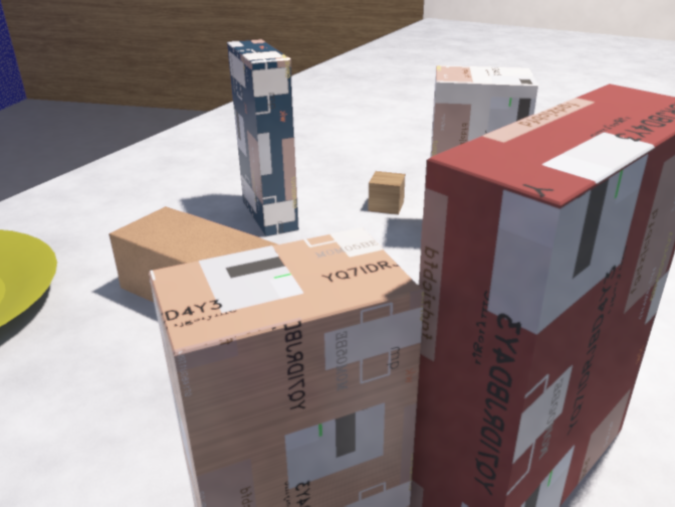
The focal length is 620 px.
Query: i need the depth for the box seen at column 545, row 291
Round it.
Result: 22 centimeters.
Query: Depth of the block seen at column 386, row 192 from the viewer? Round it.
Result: 68 centimeters.
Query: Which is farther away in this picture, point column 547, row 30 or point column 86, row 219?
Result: Point column 547, row 30.
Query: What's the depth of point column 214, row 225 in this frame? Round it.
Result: 55 centimeters.
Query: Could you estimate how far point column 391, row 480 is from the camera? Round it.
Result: 31 centimeters.
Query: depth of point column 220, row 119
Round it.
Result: 98 centimeters.
